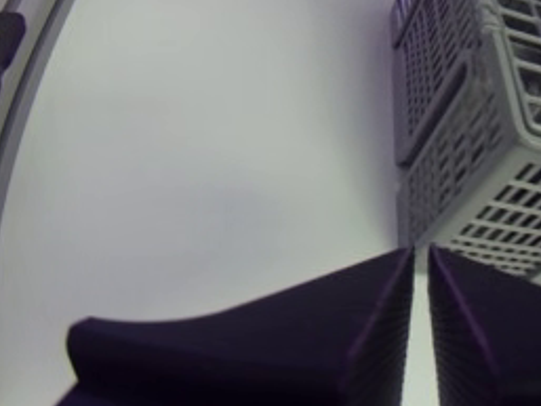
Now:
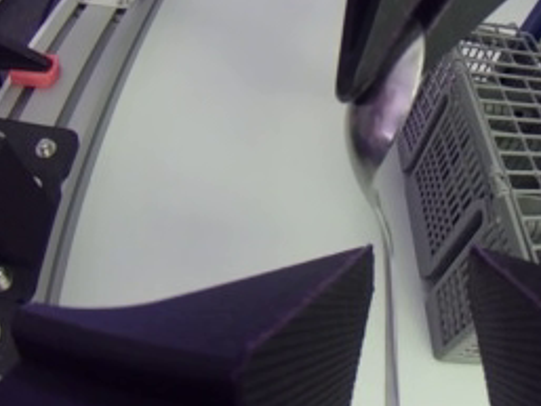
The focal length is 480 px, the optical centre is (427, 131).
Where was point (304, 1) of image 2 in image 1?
out of view
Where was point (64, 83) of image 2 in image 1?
out of view
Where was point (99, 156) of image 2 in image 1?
[56, 46]
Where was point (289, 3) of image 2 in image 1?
out of view
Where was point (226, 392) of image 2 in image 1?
on the gripper
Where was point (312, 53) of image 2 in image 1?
out of view
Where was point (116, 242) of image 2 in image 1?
[69, 143]
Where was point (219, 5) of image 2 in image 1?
out of view
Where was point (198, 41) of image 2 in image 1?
out of view
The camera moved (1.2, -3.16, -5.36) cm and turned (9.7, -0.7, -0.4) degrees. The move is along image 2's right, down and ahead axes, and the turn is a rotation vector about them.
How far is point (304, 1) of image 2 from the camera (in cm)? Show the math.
Same point in image 1: out of view, so can't triangulate
Depth by eye ≈ 53.5 cm
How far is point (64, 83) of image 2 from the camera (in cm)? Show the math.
Same point in image 1: out of view, so can't triangulate
Depth by eye ≈ 26.6 cm
